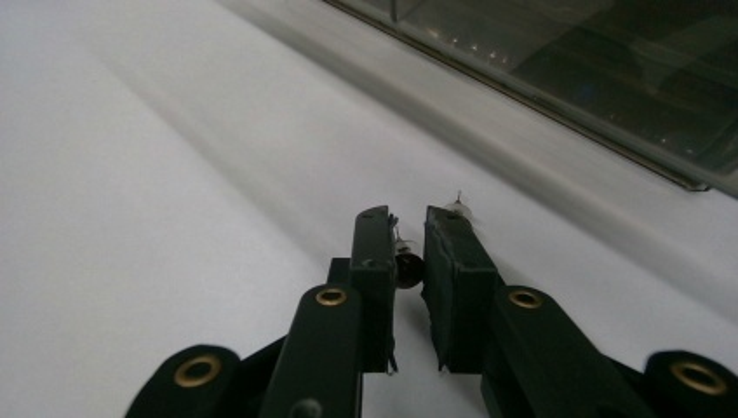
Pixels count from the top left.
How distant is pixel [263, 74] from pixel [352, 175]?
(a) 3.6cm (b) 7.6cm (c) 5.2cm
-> b
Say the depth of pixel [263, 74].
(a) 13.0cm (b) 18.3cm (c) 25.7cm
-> b
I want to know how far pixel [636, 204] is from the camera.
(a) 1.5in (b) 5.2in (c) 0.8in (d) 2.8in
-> b
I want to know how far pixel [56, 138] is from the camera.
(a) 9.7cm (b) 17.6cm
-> b
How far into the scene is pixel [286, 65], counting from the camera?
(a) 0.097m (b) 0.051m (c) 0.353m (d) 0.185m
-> d
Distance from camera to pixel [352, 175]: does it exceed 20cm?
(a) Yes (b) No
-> b
